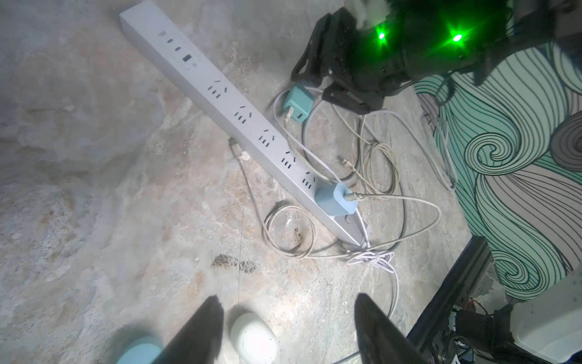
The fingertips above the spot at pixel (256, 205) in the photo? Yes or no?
no
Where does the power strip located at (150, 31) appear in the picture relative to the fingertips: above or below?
above
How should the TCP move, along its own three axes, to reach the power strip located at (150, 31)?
0.164 m to the left, 0.133 m up, 0.236 m forward
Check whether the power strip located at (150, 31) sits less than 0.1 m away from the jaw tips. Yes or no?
no
